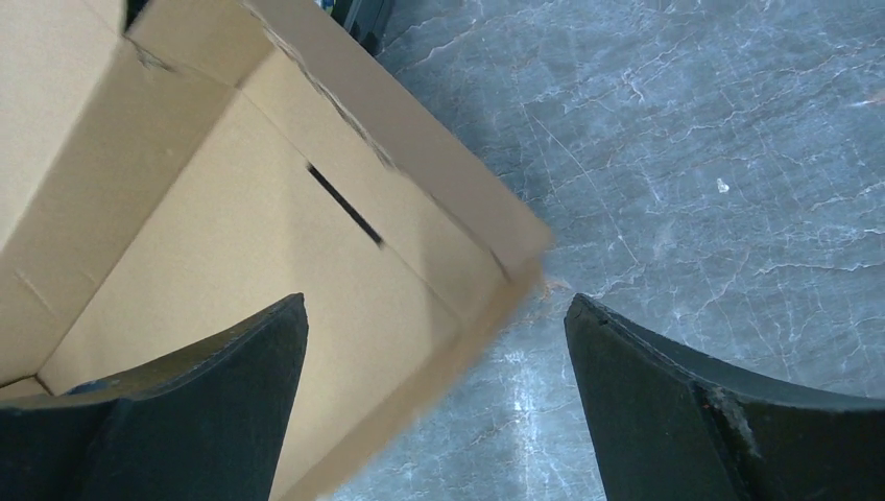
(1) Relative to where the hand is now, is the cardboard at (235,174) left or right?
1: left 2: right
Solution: 1
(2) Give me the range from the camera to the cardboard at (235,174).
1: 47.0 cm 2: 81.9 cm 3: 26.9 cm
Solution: 3
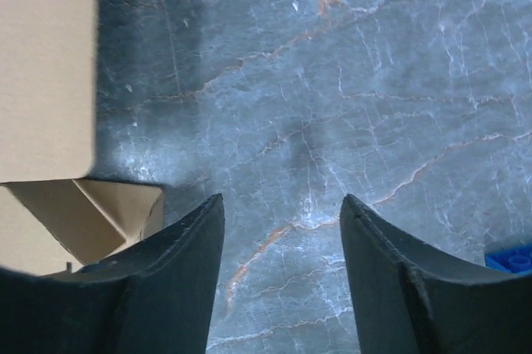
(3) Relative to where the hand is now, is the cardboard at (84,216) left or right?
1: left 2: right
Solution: 1
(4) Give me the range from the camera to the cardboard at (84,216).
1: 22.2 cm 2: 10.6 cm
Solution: 1
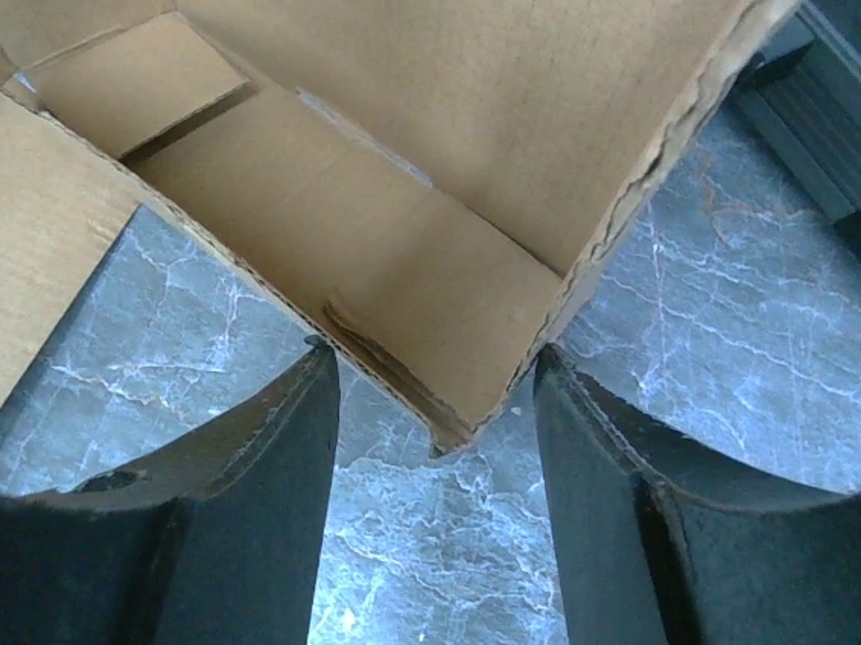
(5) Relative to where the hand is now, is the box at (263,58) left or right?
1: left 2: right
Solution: 1
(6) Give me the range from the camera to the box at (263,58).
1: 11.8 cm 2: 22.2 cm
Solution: 2
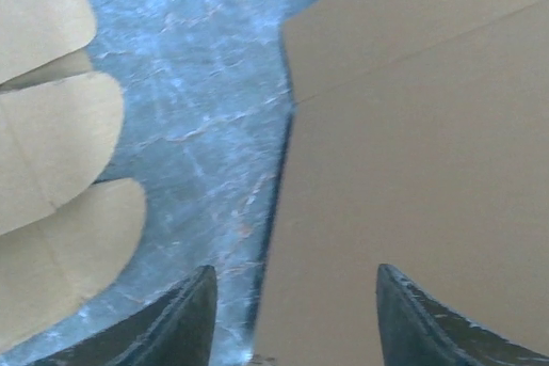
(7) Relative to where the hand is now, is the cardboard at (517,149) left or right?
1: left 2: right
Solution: 2
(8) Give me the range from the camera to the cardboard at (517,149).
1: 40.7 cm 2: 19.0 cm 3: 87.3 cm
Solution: 2
